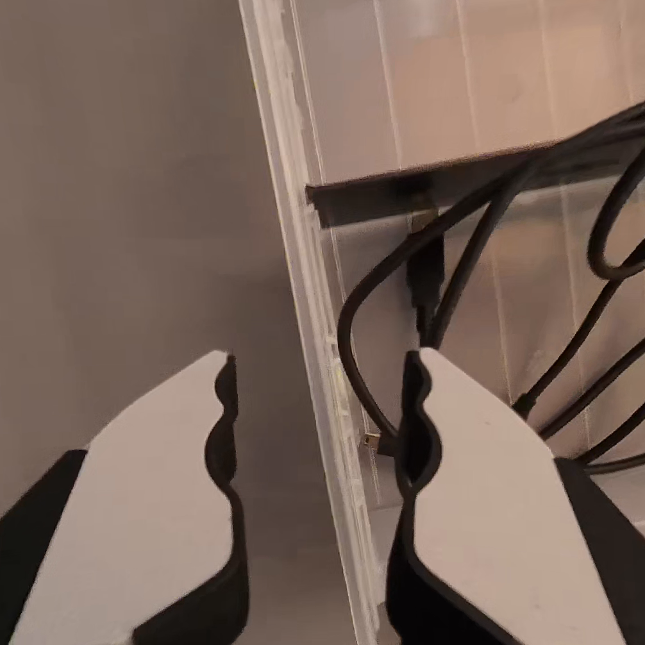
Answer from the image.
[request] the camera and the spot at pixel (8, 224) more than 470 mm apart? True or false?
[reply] false
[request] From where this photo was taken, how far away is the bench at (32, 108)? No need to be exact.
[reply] The bench at (32, 108) sits about 234 mm away.
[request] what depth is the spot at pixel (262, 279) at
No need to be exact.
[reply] It's roughly 235 mm from the lens.
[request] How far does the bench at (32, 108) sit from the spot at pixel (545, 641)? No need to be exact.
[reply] Just about 263 mm.
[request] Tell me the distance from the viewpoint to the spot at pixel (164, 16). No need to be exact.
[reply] About 235 mm from the camera.
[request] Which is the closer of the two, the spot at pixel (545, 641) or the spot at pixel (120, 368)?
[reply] The spot at pixel (545, 641) is closer.
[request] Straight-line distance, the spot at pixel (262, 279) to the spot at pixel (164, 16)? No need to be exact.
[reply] It comes to 114 mm.
